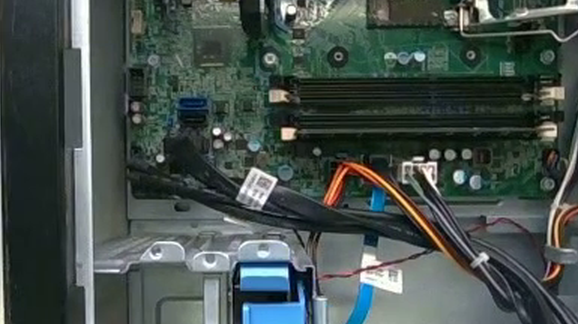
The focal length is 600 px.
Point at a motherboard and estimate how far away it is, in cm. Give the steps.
Position in the image: (334, 6)
Edge pixels: (129, 13), (550, 13)
Size in pixels = 550 - 129 = 421 px
True size ≈ 22.8 cm
Distance = focal length × true size / size in pixels = 600 × 22.8 / 421 = 32.5 cm
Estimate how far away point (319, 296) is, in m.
0.213
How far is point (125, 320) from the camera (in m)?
0.346
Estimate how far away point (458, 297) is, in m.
0.358
